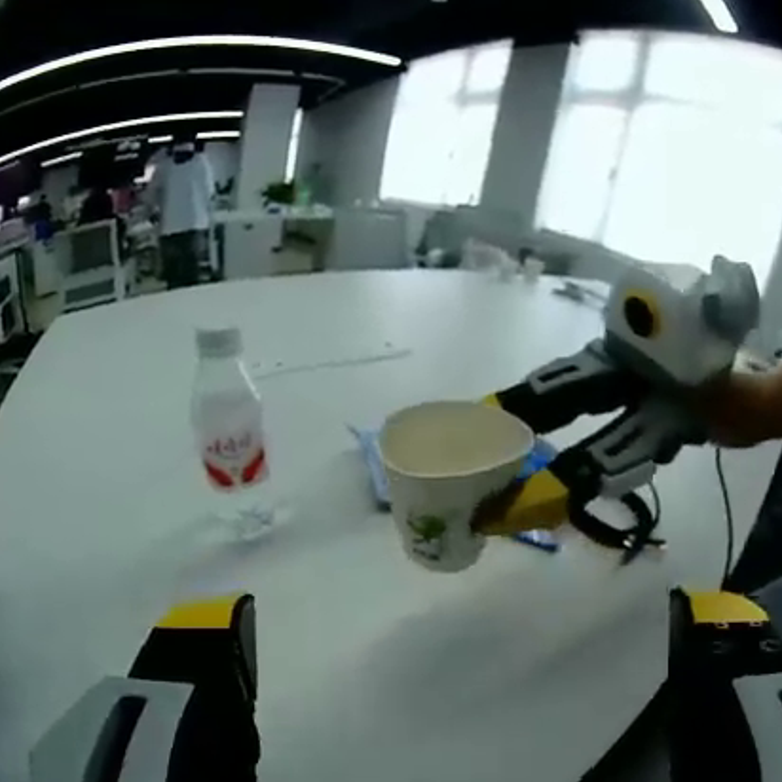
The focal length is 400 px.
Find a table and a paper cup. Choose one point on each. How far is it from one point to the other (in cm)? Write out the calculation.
Table: at (429, 718), depth: about 20.5 cm
Paper cup: at (448, 483), depth: about 18.0 cm
Gap in the image plane: about 15.9 cm
Depth gap = 20.5 - 18.0 = 2.5 cm
Straight-line distance = sqrt(gap in the image plane^2 + depth gap^2) = sqrt(15.9^2 + 2.5^2) = 16.1 cm
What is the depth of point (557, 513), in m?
0.193
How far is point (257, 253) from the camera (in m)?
2.680
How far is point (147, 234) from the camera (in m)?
2.118
